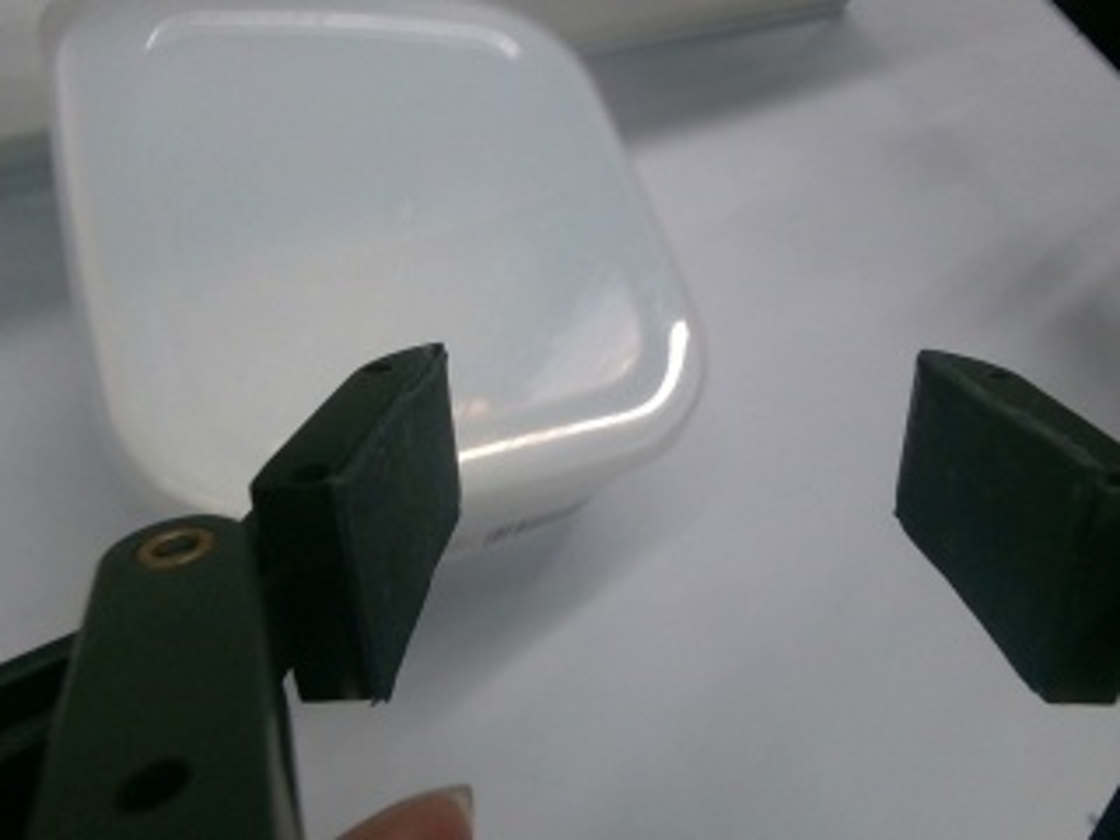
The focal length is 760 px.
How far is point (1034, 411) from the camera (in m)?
0.085
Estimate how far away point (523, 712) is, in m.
0.179
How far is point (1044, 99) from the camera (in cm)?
42.2
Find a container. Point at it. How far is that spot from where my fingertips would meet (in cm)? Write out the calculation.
Where the fingertips would meet: at (663, 387), depth ≈ 10.8 cm
Container: at (362, 264), depth ≈ 14.2 cm
Forward = object depth − fingertip depth = 14.2 − 10.8 = 3.4 cm
Right of the fingertips ≈ -5.5 cm
Down from the fingertips ≈ -2.5 cm
Straight-line distance = √(forward² + right² + down²) = √(3.4² + (-5.5)² + (-2.5)²) = 6.9 cm
